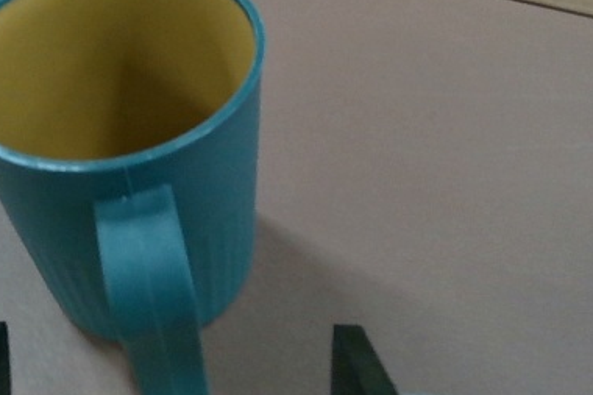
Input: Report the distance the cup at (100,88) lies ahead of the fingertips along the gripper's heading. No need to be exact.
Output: 0.06 meters.
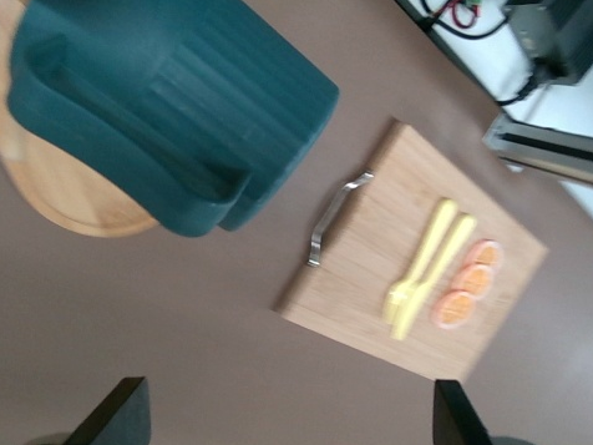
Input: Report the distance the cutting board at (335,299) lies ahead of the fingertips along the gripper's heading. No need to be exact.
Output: 0.36 meters.
